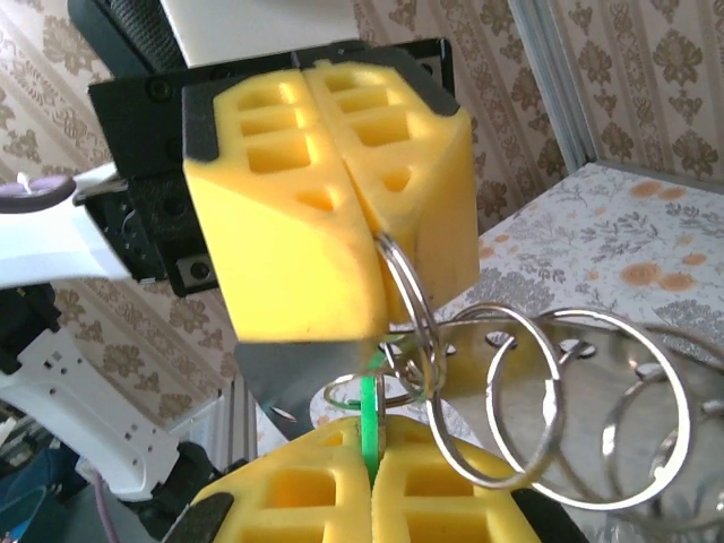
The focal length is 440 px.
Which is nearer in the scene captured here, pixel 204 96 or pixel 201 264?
pixel 204 96

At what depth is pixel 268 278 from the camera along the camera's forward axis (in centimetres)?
6.9

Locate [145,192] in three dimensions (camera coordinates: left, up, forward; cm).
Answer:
(6.1, 2.2, 12.1)

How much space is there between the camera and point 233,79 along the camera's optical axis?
3.87 inches

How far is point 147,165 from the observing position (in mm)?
116

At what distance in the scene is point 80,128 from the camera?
620 millimetres

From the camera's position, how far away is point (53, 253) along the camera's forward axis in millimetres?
252

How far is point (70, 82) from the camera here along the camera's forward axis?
1.956 ft

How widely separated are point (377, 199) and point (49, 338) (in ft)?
1.427

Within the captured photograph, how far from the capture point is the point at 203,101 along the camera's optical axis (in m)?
0.090

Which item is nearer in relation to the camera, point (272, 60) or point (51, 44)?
point (272, 60)

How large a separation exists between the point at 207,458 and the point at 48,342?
0.232m

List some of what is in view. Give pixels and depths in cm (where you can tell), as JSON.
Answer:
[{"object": "keyring", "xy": [429, 310]}, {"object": "green key", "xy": [369, 410], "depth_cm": 7.9}]

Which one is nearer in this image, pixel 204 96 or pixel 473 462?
pixel 473 462

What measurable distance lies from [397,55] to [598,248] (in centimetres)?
57.7

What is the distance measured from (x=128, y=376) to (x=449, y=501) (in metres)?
0.856

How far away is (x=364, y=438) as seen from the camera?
7.6 centimetres

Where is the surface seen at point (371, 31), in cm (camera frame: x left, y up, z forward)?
(-1.0, 36.2, 66.2)
